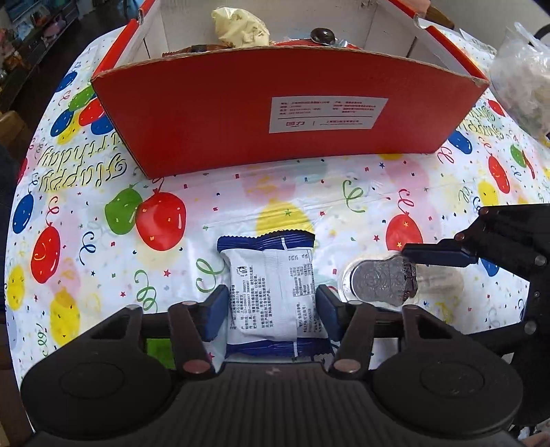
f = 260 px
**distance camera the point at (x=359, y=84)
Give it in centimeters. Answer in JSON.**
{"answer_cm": 13.2}

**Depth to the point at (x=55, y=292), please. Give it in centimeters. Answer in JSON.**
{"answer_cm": 15.4}

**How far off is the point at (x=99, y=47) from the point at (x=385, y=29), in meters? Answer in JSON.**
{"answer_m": 0.449}

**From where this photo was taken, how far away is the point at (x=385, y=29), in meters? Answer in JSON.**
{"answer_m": 0.226}

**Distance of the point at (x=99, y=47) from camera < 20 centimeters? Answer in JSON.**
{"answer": false}

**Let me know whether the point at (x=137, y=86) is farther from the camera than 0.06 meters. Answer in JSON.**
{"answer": true}

